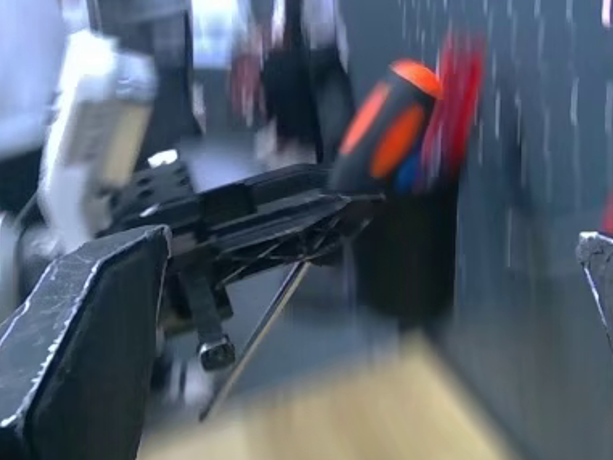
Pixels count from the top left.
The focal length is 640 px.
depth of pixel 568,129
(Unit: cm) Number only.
29.8
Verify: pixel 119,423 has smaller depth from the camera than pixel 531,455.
Yes.
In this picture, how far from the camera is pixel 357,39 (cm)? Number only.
54.1
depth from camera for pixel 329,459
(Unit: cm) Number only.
52.5
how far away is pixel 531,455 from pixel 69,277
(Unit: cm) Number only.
44.6
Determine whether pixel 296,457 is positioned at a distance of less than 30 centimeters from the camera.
No.
